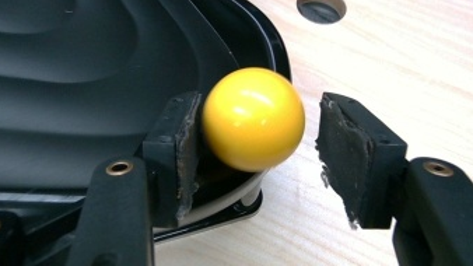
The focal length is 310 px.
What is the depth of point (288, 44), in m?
0.279
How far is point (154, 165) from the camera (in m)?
0.073
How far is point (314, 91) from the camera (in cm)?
25.4
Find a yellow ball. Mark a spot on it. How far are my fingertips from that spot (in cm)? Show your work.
Where the fingertips would meet: at (258, 115), depth: about 11.2 cm
Yellow ball: at (252, 111), depth: about 9.2 cm
Ahead = object depth - fingertip depth = 9.2 - 11.2 = -2.0 cm
Right of the fingertips: about -0.3 cm
Down from the fingertips: about -0.2 cm
Distance = sqrt(ahead^2 + right^2 + down^2) = sqrt((-2.0)^2 + (-0.3)^2 + (-0.2)^2) = 2.0 cm
